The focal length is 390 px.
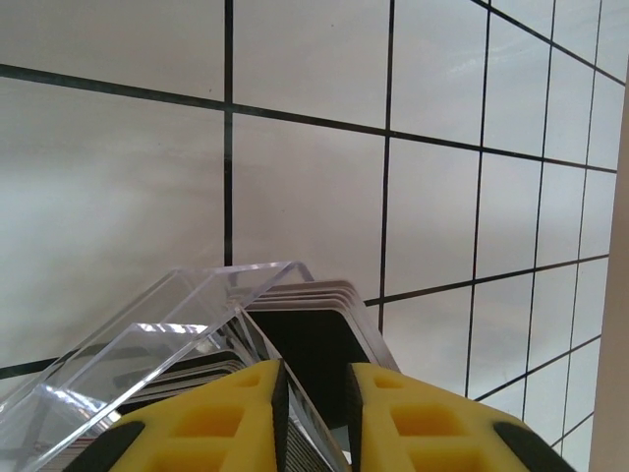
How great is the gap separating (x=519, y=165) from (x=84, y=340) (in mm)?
328

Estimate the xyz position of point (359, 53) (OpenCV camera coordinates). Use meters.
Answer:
(0.025, -0.100, 0.210)

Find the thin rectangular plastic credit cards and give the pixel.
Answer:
[314,306]

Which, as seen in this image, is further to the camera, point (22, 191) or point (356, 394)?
point (22, 191)

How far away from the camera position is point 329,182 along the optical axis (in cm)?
20.6

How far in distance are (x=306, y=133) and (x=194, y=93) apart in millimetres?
58

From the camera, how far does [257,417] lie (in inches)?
2.58

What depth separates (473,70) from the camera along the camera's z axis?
0.891 feet

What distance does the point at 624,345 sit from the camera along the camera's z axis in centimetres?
48.5

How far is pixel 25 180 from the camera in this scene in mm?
130

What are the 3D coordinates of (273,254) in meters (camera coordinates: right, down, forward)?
(-0.019, 0.008, 0.190)

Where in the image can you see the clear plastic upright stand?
(129, 355)

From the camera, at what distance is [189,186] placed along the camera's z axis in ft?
0.533

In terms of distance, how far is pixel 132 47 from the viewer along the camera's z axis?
14.5 cm

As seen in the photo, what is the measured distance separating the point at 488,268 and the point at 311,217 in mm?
181

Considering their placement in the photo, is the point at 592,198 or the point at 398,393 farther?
the point at 592,198

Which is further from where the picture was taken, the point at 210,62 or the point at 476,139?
the point at 476,139

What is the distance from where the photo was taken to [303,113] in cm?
19.2

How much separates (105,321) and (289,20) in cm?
15.5
